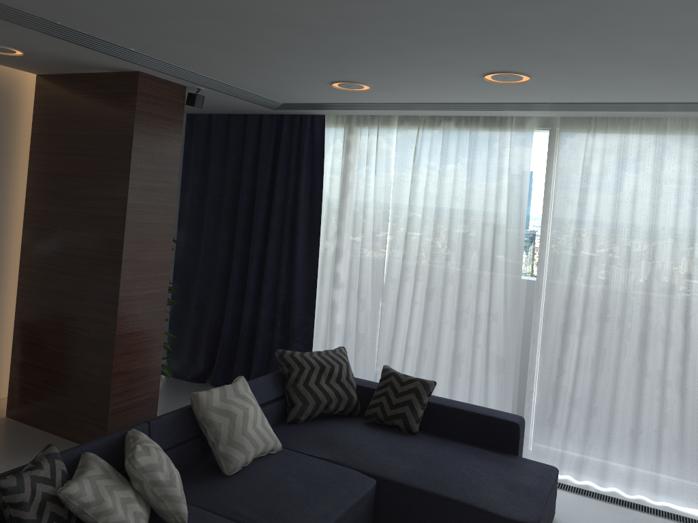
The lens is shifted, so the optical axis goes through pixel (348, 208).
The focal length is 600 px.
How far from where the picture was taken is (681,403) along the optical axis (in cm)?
391

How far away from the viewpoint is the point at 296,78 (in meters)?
3.80

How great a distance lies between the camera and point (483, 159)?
15.4 feet

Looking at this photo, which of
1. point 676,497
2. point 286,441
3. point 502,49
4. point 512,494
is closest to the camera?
point 502,49

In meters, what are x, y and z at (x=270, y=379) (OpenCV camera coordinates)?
(-0.52, 1.15, 4.04)

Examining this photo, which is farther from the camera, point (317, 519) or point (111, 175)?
point (111, 175)

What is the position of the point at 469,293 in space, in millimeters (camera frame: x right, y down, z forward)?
(935, 669, 4681)

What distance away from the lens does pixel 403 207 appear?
195 inches

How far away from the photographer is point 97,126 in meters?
4.16

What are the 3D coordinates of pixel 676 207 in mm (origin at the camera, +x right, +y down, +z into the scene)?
(2171, -3, 3991)

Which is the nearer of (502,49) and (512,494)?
(502,49)

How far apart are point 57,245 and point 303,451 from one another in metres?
2.27

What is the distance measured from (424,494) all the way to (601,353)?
1.71 m

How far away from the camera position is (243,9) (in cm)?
252

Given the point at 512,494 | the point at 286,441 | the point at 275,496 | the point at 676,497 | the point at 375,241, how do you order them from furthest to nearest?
the point at 375,241, the point at 676,497, the point at 286,441, the point at 512,494, the point at 275,496

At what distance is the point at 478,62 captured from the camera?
302 cm

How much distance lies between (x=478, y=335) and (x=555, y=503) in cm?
131

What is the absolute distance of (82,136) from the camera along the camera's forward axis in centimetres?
422

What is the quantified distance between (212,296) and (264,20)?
141 inches

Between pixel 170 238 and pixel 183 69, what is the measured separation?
1257mm

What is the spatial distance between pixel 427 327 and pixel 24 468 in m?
3.10

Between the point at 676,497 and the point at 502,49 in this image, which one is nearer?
the point at 502,49

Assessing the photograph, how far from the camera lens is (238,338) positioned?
5.60m
